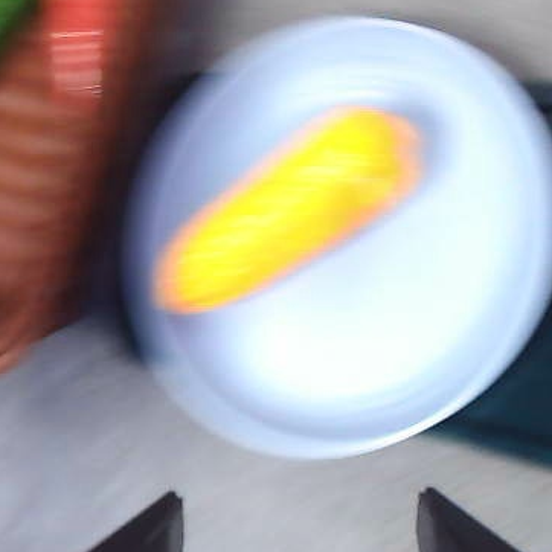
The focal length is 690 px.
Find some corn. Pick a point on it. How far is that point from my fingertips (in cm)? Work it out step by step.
Where the fingertips would meet: at (304, 512), depth: about 12.3 cm
Corn: at (287, 209), depth: about 30.2 cm
Ahead = object depth - fingertip depth = 30.2 - 12.3 = 17.9 cm
Right of the fingertips: about -0.6 cm
Down from the fingertips: about -9.0 cm
Distance = sqrt(ahead^2 + right^2 + down^2) = sqrt(17.9^2 + (-0.6)^2 + (-9.0)^2) = 20.0 cm
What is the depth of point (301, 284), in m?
0.339
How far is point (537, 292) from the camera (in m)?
0.272
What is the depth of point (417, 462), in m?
0.309
